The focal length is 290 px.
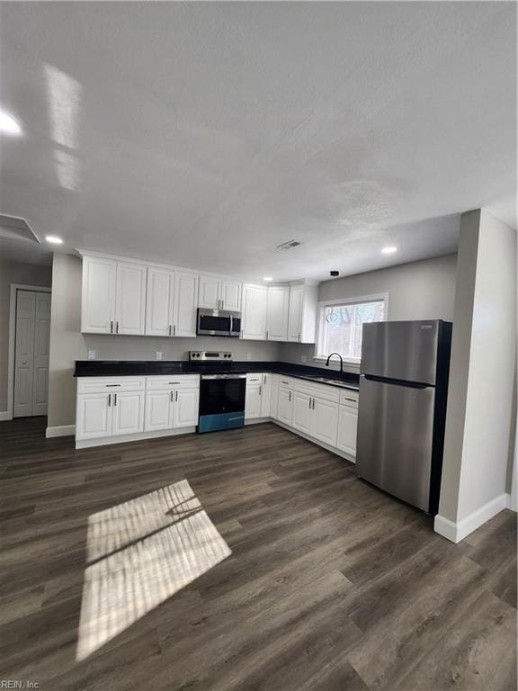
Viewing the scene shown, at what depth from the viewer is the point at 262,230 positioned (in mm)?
2725

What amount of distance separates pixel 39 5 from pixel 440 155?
177 centimetres

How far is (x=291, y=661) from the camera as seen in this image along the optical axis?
1.35 meters

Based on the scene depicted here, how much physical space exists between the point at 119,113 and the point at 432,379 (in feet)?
9.37

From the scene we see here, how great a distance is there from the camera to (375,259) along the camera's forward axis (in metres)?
3.49

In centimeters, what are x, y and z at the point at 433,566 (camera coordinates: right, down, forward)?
(121, 152, 197)

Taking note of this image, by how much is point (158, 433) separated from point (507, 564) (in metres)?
3.87

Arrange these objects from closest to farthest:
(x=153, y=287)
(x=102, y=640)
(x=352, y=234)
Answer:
1. (x=102, y=640)
2. (x=352, y=234)
3. (x=153, y=287)

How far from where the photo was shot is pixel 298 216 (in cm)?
237

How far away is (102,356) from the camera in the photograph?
4.26 metres

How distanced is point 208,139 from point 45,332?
494 cm

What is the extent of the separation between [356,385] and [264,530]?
2182 mm

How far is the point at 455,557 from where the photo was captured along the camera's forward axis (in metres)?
2.06

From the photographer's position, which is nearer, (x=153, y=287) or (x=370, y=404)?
(x=370, y=404)

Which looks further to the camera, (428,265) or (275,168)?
(428,265)

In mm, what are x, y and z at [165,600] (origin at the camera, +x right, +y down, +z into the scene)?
(-534, 1450, 1628)

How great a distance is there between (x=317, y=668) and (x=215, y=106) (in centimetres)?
260

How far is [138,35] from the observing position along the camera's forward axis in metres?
0.98

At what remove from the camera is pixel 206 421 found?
14.5ft

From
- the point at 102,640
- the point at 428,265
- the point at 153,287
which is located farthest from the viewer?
the point at 153,287

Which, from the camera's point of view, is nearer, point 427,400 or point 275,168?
point 275,168

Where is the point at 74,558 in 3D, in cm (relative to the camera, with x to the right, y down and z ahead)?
(-123, 141, 190)

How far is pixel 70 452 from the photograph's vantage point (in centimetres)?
355
